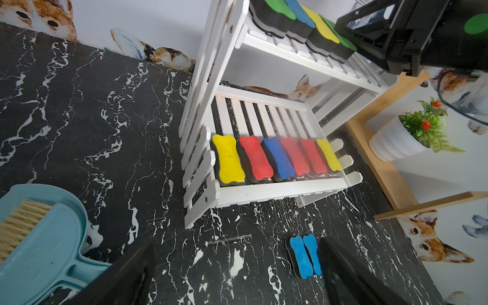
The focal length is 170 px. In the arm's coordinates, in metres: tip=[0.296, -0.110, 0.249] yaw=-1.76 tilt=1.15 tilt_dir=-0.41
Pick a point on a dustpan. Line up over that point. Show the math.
Dustpan: at (46, 264)
Going straight down, the gripper lands at: (173, 268)
Gap right in the image ≈ -0.151 m
Gap up in the image ≈ 0.001 m
Image right, in the arm's axes = (cos(yaw), sin(yaw)) = (cos(-1.76), sin(-1.76)) = (-0.188, -0.982)
Image up, in the arm's axes = (-sin(yaw), cos(yaw)) = (0.982, -0.188)
Move = gap right · image right + gap up · image up = -0.151 · (-0.188, -0.982) + 0.001 · (0.982, -0.188) = (0.029, 0.148) m
Goal = tip + move = (0.296, -0.110) + (0.029, 0.148) = (0.325, 0.038) m
Length of the move = √(0.029² + 0.148²) = 0.151 m
Lined up to begin with (within 0.02 m)? 0.151 ≥ 0.02, so no
